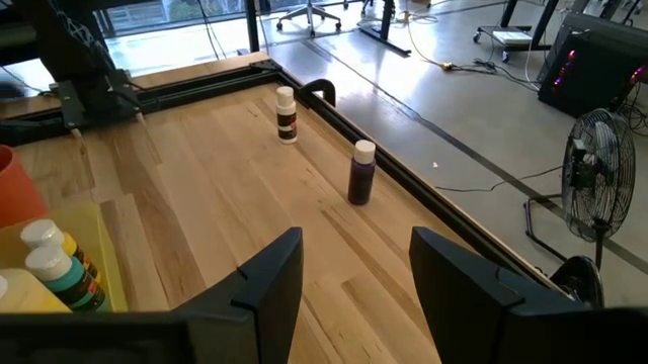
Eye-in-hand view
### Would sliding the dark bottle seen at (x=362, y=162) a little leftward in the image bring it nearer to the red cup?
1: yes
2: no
1

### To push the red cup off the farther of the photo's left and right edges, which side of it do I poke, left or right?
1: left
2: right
1

